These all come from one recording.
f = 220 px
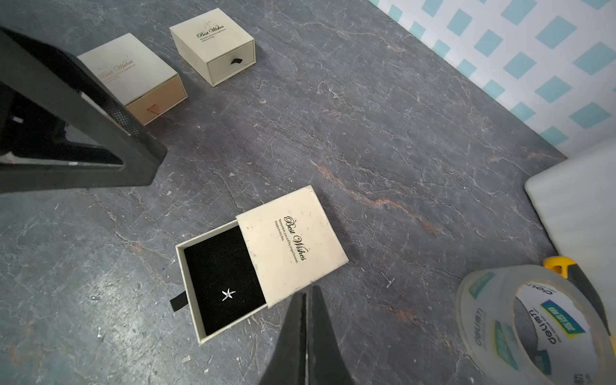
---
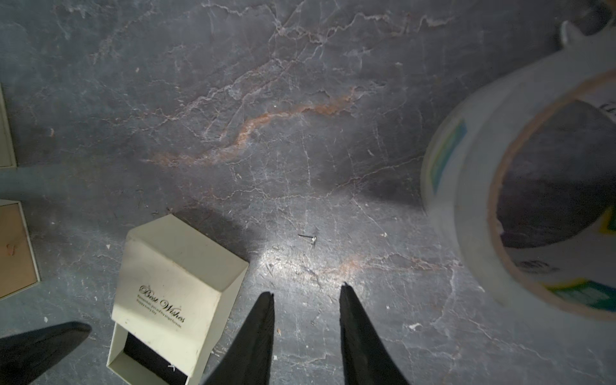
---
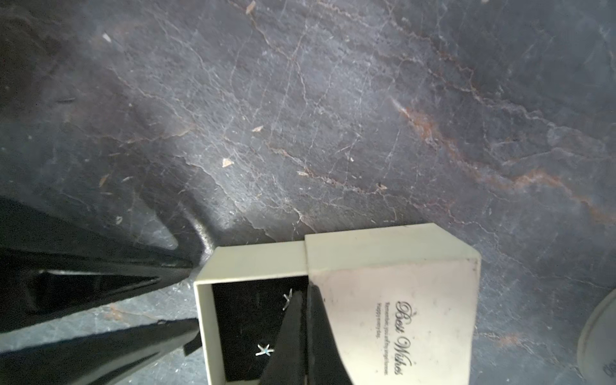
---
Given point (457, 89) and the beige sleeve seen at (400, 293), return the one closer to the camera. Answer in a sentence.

The closer one is the beige sleeve seen at (400, 293).

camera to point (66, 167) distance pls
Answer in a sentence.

It's 11.3 centimetres away.

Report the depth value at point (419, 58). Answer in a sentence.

It's about 11.6 centimetres away.

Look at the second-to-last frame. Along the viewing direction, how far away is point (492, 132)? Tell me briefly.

7.6 centimetres.

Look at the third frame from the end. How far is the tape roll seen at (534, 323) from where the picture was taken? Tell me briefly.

Looks like 23.1 centimetres.

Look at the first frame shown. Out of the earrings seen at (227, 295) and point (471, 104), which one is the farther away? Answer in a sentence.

Point (471, 104), it's more distant.

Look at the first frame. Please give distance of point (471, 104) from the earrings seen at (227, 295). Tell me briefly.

Looks like 44.6 centimetres.

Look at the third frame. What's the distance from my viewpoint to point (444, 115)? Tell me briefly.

12.3 centimetres, roughly.

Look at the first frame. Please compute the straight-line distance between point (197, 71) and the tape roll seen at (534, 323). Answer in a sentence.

They're about 49.8 centimetres apart.

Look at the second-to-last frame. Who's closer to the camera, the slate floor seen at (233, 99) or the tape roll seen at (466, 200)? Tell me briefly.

the tape roll

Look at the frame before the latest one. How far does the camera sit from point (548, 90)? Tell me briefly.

7.0 centimetres or so.

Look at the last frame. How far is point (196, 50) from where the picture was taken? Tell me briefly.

About 10.7 centimetres.

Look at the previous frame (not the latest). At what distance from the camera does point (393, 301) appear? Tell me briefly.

Around 14.6 centimetres.

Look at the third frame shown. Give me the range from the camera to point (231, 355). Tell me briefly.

Around 12.6 centimetres.

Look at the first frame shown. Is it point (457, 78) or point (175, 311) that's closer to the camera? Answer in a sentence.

Point (175, 311) is in front.

